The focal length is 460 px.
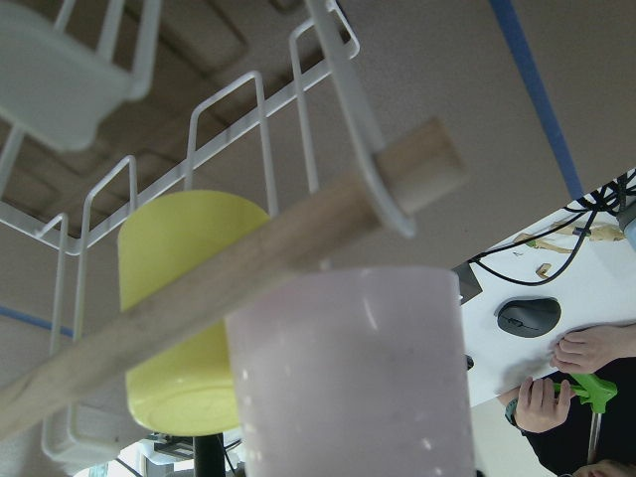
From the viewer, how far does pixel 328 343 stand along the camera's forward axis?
0.100m

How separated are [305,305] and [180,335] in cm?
2.9

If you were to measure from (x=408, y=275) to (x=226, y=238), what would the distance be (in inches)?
3.98

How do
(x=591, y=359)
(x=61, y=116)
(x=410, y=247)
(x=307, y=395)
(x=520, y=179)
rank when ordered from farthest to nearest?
1. (x=591, y=359)
2. (x=410, y=247)
3. (x=520, y=179)
4. (x=307, y=395)
5. (x=61, y=116)

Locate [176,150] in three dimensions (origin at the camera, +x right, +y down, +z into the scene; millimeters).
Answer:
(-85, -51, 273)

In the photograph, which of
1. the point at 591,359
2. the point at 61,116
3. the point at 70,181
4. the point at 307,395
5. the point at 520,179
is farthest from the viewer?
the point at 591,359

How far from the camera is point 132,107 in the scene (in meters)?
0.247

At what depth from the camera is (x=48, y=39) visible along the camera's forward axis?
6.9 cm

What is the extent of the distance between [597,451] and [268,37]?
1.118 meters

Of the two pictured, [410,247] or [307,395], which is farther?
[410,247]

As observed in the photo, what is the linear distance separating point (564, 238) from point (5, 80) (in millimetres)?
637

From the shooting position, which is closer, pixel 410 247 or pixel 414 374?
pixel 414 374

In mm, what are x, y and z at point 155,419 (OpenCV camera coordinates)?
(-61, 68, 171)

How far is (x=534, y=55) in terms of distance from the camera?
0.885 feet

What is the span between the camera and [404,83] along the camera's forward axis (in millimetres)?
268

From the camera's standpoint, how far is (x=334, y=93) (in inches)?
10.43

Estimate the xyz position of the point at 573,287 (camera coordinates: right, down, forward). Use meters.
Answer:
(0.390, 0.078, 0.703)

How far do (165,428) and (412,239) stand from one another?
0.252 meters

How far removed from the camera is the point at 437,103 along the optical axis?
0.283 meters

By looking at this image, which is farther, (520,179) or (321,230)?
(520,179)

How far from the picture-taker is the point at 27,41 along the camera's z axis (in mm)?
68

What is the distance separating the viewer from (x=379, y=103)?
276 millimetres

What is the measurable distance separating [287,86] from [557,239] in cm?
47.9
